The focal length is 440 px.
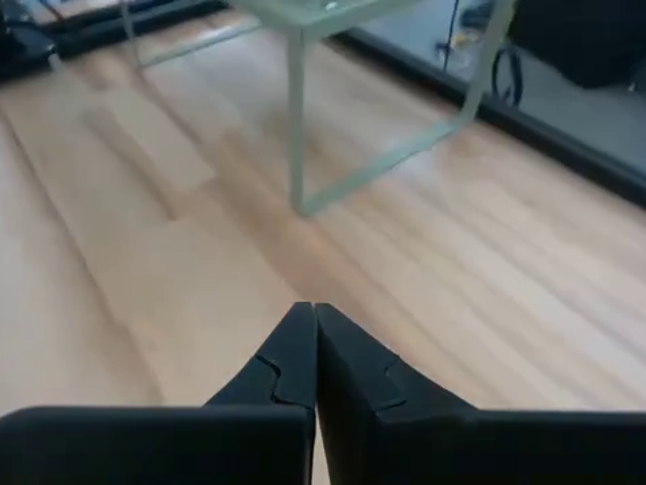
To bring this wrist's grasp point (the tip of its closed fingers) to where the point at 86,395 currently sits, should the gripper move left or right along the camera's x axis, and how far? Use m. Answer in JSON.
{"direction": "left", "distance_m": 0.142}

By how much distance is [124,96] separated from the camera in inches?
18.28

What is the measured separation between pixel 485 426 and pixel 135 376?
268 millimetres

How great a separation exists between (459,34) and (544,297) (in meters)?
2.554

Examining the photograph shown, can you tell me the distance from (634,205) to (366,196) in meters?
0.221

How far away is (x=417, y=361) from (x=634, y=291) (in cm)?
17.0

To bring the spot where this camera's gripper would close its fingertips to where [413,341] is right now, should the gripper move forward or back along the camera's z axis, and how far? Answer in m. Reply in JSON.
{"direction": "forward", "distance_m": 0.180}

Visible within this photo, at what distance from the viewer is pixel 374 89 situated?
0.492 m

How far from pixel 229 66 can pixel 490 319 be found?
0.404 m

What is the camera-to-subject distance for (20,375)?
25.4 cm

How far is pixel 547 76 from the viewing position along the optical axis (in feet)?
7.424

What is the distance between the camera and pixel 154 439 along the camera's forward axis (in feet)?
0.107

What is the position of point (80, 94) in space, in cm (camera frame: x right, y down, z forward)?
(-27.3, -16.6, 46.3)

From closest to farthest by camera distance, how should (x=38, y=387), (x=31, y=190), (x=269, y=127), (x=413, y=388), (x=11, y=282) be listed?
1. (x=413, y=388)
2. (x=38, y=387)
3. (x=11, y=282)
4. (x=31, y=190)
5. (x=269, y=127)

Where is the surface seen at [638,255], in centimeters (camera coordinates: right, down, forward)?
(23.5, 1.0, 35.1)

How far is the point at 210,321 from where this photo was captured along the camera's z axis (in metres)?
0.288

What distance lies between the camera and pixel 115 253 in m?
0.321

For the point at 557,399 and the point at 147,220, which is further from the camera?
the point at 147,220

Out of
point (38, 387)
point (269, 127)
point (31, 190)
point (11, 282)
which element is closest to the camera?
point (38, 387)

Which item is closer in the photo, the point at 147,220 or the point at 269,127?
the point at 147,220

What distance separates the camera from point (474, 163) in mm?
413

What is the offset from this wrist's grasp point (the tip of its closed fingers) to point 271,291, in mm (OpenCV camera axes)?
(-36, 15, 199)

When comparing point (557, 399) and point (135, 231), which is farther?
point (135, 231)

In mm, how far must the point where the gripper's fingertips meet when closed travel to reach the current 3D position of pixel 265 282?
208

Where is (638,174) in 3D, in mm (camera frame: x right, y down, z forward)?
(262, -57, 392)

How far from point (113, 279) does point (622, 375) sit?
1.119 ft

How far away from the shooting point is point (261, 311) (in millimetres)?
297
